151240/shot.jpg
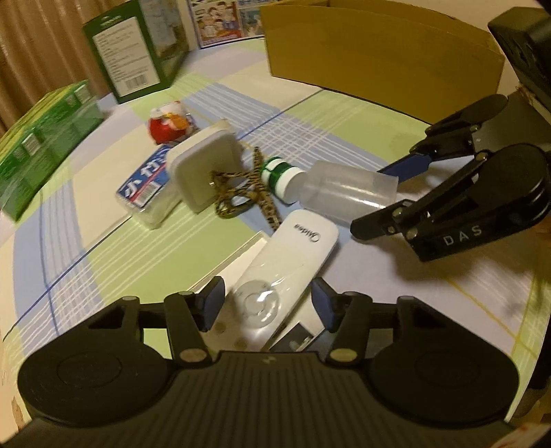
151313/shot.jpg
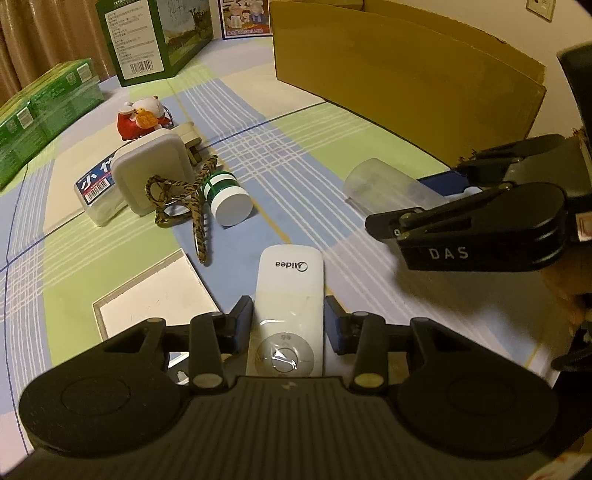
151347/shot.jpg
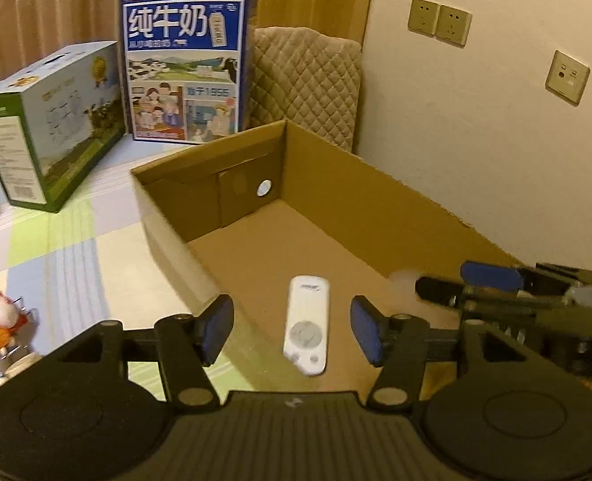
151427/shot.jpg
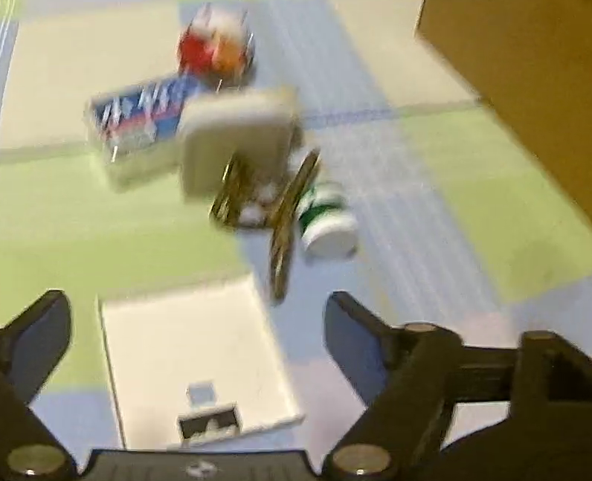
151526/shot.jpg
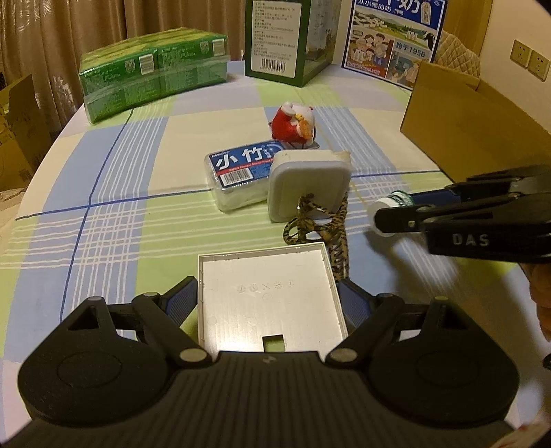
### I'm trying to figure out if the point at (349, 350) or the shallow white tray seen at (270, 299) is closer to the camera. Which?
point at (349, 350)

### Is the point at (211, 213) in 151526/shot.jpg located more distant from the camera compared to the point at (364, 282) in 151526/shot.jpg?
yes

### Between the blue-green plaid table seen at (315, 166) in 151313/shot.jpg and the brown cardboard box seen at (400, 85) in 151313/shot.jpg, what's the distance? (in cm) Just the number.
12.5

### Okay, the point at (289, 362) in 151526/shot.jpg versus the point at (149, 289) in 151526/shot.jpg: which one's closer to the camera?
point at (289, 362) in 151526/shot.jpg

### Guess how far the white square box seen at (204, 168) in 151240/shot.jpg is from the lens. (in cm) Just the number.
21.3

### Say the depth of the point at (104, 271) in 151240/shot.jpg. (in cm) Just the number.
20.9

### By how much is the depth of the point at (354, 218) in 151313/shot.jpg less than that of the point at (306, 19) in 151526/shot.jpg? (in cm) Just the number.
12.6

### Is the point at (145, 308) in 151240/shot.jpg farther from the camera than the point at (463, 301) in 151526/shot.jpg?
no

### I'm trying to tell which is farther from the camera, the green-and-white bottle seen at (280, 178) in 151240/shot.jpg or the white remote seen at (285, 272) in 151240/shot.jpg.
green-and-white bottle

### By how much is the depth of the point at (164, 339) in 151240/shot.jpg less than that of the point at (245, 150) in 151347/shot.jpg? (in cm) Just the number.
22.1

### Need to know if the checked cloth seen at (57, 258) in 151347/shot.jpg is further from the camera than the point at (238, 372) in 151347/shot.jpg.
yes

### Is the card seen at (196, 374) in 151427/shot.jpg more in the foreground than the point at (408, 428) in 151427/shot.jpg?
no

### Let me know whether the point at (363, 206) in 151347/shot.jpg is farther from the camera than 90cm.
no

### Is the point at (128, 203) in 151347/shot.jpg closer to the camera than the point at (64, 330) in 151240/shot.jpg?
no

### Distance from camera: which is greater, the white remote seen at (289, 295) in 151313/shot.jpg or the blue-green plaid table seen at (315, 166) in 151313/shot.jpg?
blue-green plaid table

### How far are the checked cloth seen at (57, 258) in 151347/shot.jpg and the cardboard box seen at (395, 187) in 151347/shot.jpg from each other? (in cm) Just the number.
43.2

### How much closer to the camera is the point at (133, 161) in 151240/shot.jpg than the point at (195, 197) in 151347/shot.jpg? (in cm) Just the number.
7.5

